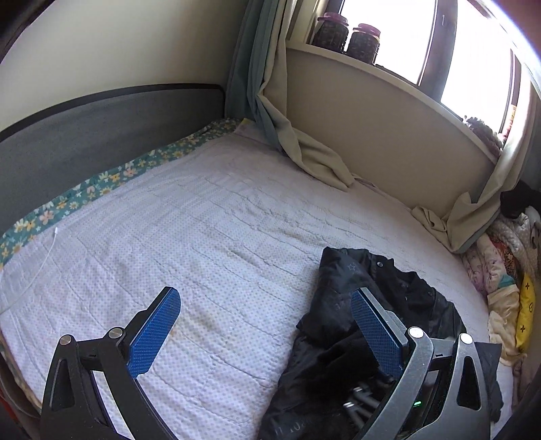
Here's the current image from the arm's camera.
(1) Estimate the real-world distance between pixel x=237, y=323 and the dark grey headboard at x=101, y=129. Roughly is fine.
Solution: 605 mm.
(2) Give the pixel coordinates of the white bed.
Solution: x=203, y=237
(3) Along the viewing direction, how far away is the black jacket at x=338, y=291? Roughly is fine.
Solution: 310 mm.
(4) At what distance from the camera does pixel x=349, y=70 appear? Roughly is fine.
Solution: 635 mm.
